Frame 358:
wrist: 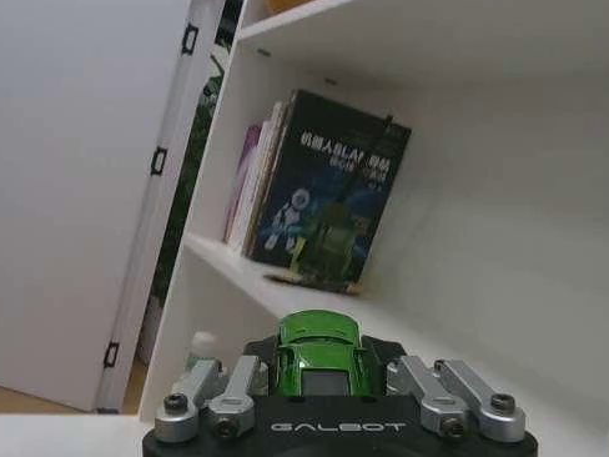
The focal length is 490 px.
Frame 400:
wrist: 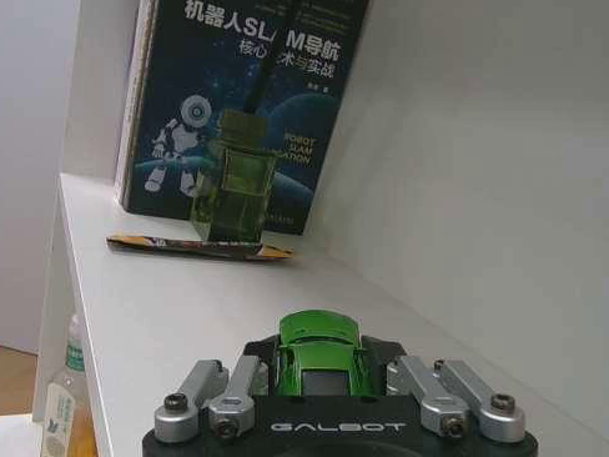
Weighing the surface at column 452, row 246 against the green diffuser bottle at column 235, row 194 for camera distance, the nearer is the surface at column 452, row 246.
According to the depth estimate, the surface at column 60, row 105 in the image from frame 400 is 6.2 ft from the camera.
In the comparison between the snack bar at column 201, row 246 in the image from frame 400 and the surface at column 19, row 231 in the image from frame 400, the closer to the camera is the snack bar at column 201, row 246 in the image from frame 400.
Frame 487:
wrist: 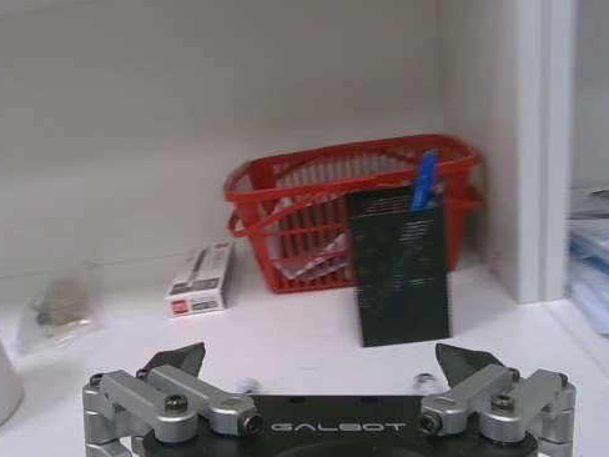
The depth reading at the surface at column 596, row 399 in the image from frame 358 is 1.5 ft.
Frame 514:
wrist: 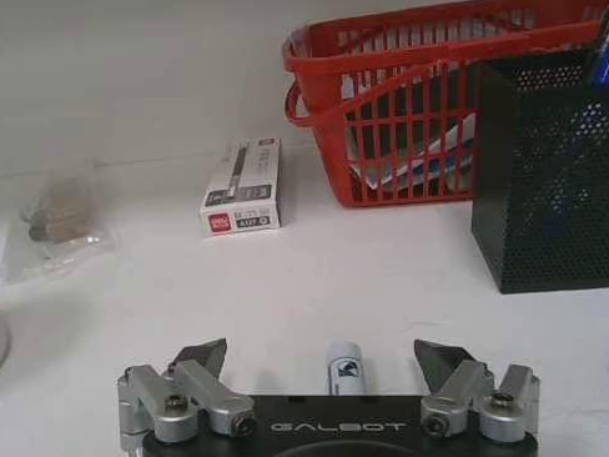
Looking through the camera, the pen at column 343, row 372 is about 0.7 ft away.
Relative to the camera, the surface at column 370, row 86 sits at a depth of 1.0 ft.
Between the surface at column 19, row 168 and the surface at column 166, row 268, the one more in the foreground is the surface at column 166, row 268.
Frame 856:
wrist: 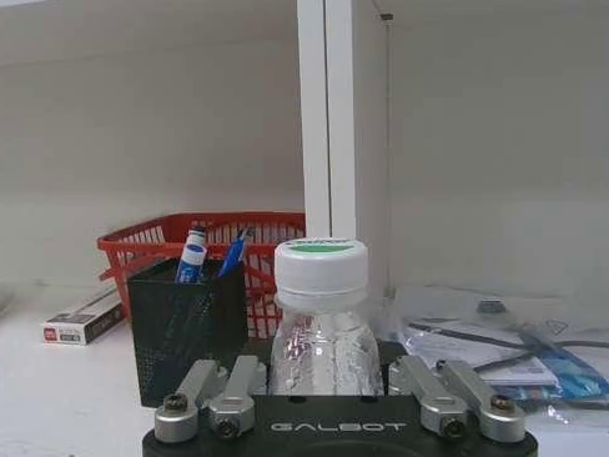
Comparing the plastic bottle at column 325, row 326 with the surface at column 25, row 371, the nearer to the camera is the plastic bottle at column 325, row 326.
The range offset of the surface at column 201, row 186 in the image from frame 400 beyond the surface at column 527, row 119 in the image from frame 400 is 0.5 ft.
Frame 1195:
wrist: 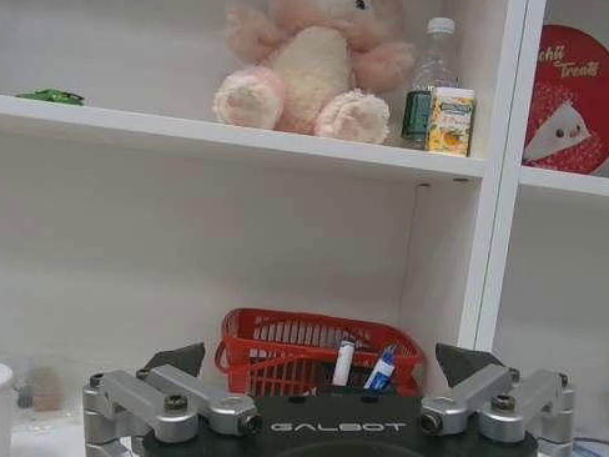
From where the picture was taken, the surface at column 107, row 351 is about 2.4 ft away.
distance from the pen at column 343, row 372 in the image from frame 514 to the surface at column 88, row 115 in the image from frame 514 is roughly 1.4 ft
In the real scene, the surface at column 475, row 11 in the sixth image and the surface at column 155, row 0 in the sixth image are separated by 1.5 ft, point to point.
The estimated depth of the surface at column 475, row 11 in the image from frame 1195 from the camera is 1.9 ft.
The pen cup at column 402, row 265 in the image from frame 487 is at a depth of 1.2 ft.
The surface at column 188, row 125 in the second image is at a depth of 1.5 ft.
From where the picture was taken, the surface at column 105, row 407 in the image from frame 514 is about 0.8 ft away.
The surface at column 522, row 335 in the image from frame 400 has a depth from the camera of 1.0 ft.
